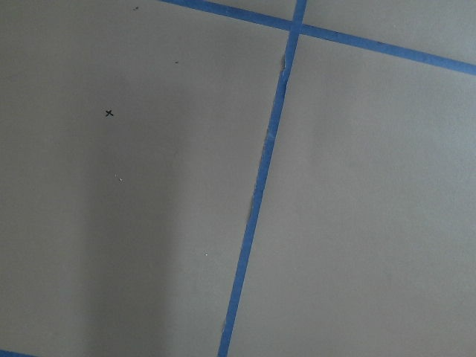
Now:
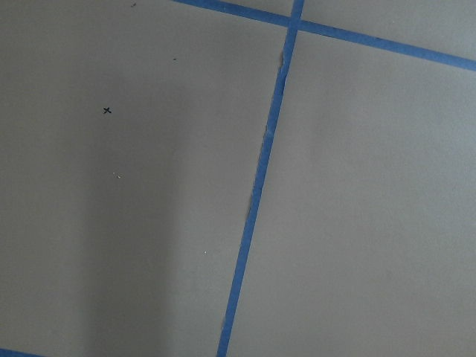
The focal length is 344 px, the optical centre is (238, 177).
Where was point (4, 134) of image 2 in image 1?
[7, 137]
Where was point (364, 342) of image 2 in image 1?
[364, 345]
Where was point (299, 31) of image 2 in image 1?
[300, 35]
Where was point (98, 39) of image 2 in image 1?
[100, 42]
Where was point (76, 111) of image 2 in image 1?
[79, 114]
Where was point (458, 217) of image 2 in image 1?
[458, 221]
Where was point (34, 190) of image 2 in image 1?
[36, 192]
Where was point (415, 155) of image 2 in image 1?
[415, 159]
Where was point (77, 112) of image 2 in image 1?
[79, 115]
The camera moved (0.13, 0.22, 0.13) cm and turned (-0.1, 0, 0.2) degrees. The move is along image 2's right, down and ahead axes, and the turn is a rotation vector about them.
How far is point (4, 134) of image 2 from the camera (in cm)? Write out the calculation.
In image 1: (7, 137)
Lens distortion: small
Without the rotation = (7, 137) rotated by (0.1, 0, -0.2) degrees = (7, 137)
Shift in x = 7 − 4 = 3 px, too small to triangulate
Depth by eye ≈ 34.6 cm
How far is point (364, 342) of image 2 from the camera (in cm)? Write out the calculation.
In image 1: (364, 345)
Lens distortion: small
Without the rotation = (364, 345) rotated by (0.1, 0, -0.2) degrees = (364, 344)
Shift in y = 344 − 342 = 2 px, too small to triangulate
Depth by eye ≈ 38.0 cm
